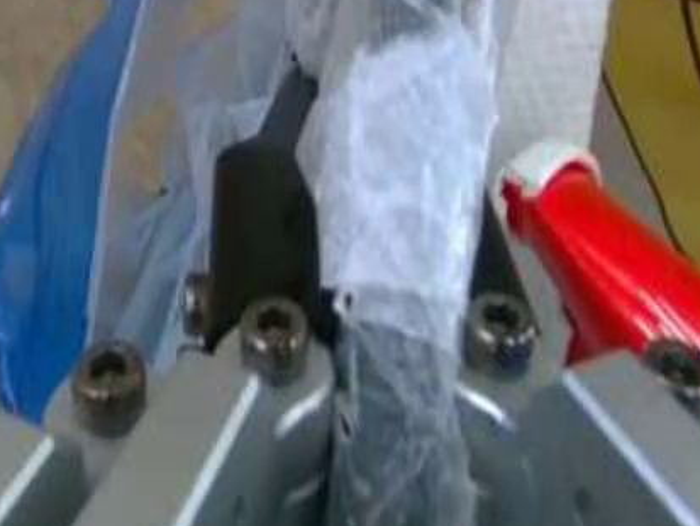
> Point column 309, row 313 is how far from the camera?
Approximately 10.4 centimetres
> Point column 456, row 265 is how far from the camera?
Approximately 9.8 centimetres
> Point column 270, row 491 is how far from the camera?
Approximately 9.3 centimetres
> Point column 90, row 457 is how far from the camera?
Approximately 9.2 centimetres
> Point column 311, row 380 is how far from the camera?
Approximately 9.7 centimetres
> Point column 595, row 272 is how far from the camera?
Approximately 14.7 centimetres
